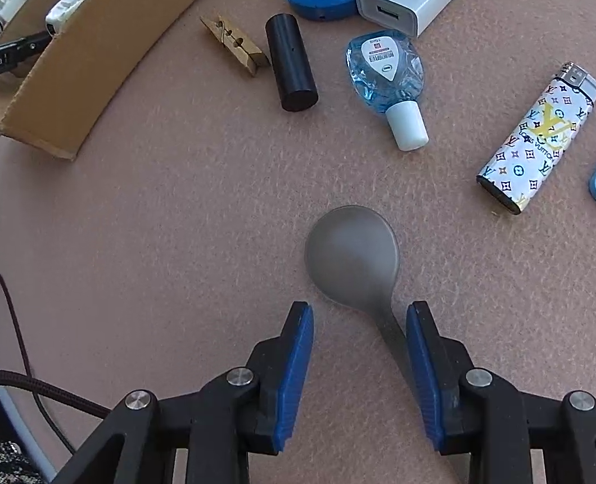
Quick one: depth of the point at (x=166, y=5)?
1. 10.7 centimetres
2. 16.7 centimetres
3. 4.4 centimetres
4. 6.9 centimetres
2
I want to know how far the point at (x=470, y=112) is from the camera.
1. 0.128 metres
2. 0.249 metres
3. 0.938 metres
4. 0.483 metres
1
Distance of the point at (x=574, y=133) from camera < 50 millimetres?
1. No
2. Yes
1
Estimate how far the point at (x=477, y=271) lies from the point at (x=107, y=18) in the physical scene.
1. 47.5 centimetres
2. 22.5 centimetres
2
